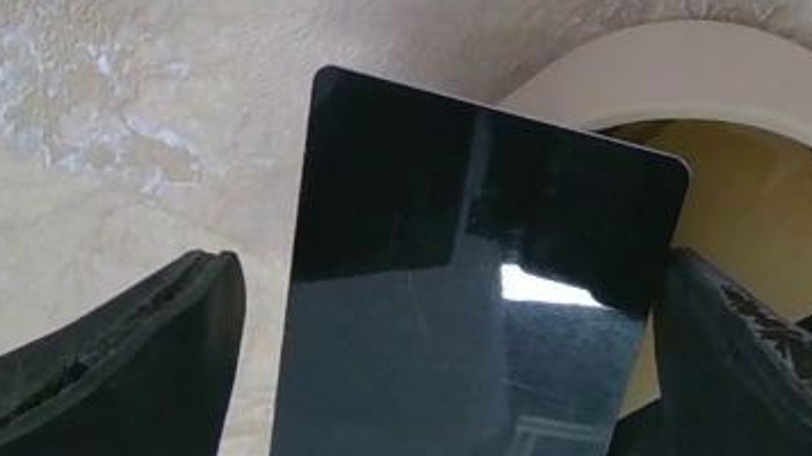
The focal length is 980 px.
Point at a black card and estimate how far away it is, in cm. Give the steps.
Position in the image: (484, 229)
Opposite edges: (291, 292), (626, 382)
Apparent size = √((626 − 291)² + (382 − 292)²) = 347 px
Physical size ≈ 5.3 cm
Distance = focal length × physical size / apparent size = 980 × 5.3 / 347 = 15.0 cm
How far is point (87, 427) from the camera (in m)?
0.090
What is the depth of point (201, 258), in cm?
13.4
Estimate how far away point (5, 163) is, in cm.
21.0
